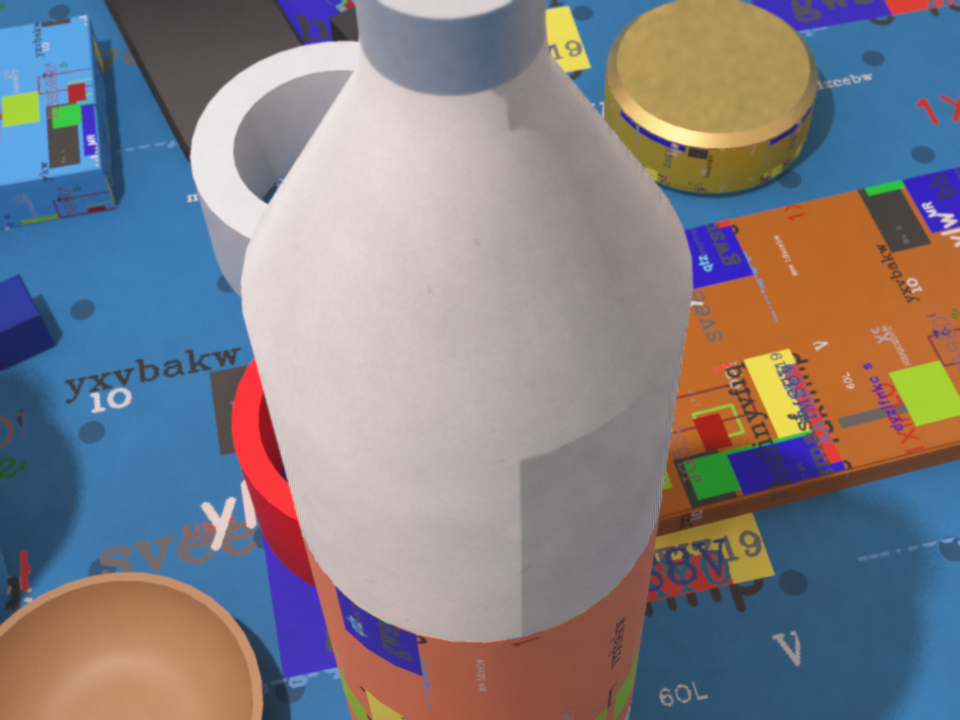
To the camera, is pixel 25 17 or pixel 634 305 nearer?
pixel 634 305

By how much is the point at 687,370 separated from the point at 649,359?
271 mm

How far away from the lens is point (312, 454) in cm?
28.5

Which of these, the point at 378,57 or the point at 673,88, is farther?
the point at 673,88

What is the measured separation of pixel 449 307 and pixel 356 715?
20.3 cm

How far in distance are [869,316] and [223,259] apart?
0.802 ft

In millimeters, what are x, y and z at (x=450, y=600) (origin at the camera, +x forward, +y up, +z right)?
(312, -51, -6)

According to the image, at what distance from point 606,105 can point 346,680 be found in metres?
0.296

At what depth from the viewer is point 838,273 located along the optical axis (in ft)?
1.843

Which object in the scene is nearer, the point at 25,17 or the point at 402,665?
the point at 402,665

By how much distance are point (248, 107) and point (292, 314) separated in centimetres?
32.1

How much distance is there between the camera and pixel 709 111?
58.1 centimetres

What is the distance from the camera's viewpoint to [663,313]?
0.898 ft

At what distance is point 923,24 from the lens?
655 mm

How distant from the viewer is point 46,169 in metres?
0.585

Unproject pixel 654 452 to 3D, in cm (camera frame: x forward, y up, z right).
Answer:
(30.2, -1.9, 3.5)

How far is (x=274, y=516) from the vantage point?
47.9 cm

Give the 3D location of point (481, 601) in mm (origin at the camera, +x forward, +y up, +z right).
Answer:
(311, -51, 0)

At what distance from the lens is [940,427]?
522mm

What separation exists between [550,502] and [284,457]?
6.2 cm

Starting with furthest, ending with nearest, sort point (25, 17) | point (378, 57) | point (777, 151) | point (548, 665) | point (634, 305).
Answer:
1. point (25, 17)
2. point (777, 151)
3. point (548, 665)
4. point (634, 305)
5. point (378, 57)

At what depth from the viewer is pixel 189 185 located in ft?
2.011

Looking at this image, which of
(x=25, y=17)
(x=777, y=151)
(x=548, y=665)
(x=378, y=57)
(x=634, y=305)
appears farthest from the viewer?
(x=25, y=17)
